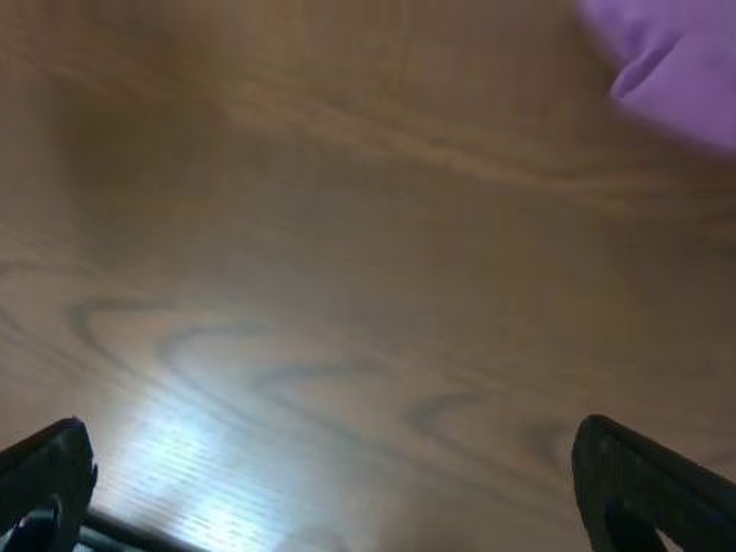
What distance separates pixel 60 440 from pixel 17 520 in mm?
14

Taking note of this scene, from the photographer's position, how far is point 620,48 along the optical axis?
45.1 cm

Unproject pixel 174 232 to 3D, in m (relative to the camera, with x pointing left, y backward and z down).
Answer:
(0.185, -0.459, -0.042)

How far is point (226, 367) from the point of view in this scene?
0.439 m

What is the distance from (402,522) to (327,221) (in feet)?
0.867

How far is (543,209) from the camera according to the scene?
1.457 ft

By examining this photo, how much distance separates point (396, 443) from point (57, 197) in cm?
40.3

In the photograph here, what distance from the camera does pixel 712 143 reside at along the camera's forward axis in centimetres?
43.0

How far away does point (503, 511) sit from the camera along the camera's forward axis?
0.412m

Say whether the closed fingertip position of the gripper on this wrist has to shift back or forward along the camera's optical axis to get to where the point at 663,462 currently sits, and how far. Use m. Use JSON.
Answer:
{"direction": "back", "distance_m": 0.018}

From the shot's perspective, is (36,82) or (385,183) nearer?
(385,183)

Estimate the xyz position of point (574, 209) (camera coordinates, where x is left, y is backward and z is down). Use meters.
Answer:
(-0.176, -0.443, -0.058)

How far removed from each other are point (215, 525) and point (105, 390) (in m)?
0.158

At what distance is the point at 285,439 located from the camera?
42.8 cm

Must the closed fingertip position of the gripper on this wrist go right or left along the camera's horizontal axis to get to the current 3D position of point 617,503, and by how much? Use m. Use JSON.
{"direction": "right", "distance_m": 0.050}

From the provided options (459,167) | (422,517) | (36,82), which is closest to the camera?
(422,517)

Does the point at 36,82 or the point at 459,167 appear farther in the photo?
the point at 36,82

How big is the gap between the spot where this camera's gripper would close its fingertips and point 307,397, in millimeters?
348

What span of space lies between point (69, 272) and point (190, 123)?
18.7 centimetres

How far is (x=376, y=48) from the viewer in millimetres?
474

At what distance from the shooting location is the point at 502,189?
44.9 cm

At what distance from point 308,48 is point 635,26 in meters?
0.285

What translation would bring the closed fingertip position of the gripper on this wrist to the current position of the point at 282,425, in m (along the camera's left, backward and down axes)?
(0.066, -0.335, 0.096)

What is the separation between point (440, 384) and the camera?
428mm

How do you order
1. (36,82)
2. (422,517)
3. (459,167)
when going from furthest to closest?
(36,82), (459,167), (422,517)

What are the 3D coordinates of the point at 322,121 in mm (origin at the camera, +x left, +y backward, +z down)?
(43, -467, -145)

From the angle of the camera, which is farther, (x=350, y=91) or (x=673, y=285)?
(x=350, y=91)
